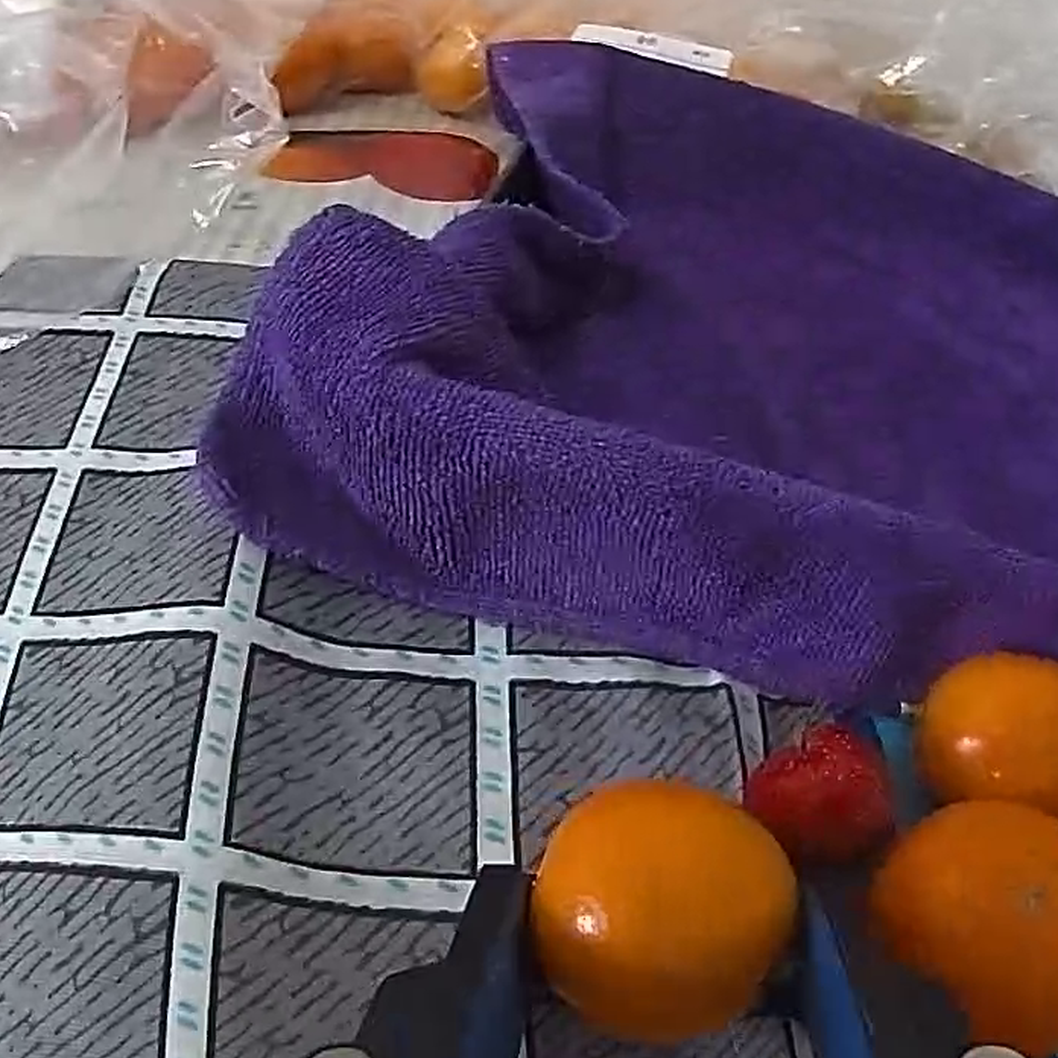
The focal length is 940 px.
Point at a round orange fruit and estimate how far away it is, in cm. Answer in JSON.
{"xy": [665, 912], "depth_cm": 10.7}
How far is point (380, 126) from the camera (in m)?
0.273
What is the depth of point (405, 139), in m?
0.264
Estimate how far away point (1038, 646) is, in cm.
14.7
